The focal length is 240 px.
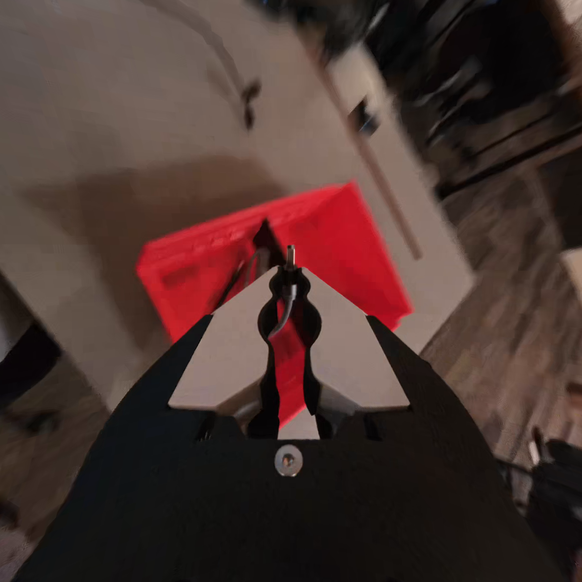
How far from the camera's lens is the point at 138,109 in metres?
0.320

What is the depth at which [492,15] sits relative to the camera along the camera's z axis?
1.238m

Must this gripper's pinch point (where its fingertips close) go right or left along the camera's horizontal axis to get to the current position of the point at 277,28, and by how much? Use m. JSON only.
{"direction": "left", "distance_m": 0.026}

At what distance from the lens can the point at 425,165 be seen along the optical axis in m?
1.897

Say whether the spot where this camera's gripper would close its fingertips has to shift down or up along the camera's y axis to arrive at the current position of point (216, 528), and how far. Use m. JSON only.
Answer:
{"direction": "down", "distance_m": 0.054}

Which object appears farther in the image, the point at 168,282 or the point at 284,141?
the point at 284,141

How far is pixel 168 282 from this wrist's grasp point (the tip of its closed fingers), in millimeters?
218

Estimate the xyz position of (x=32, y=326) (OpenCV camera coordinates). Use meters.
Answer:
(-0.365, 0.050, 0.345)

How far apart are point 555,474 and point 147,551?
6.557 ft

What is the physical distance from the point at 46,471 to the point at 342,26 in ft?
4.528

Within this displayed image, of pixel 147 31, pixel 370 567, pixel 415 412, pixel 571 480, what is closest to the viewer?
pixel 370 567

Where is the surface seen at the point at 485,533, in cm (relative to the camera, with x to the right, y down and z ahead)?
(3.3, 4.1, 4.1)

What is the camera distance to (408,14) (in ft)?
4.983

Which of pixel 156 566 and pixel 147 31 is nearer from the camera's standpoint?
pixel 156 566

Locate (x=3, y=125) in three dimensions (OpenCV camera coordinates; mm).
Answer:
(-302, -174, 257)

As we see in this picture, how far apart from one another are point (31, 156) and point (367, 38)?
2099mm

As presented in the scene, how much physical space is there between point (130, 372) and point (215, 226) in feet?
0.632

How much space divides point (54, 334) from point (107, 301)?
0.055 meters

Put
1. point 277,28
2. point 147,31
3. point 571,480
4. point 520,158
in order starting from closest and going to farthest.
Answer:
point 147,31 < point 277,28 < point 571,480 < point 520,158

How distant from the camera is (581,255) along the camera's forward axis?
9.418ft

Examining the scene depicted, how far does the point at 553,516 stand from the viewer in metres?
1.174

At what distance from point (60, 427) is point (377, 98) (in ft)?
4.241

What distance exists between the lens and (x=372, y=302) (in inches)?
15.87

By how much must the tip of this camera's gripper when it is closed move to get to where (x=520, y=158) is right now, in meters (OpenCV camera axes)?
(1.382, -0.784, 1.314)

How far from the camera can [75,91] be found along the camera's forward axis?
29.1cm

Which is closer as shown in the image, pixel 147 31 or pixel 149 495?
pixel 149 495

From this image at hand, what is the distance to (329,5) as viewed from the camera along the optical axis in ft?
1.664
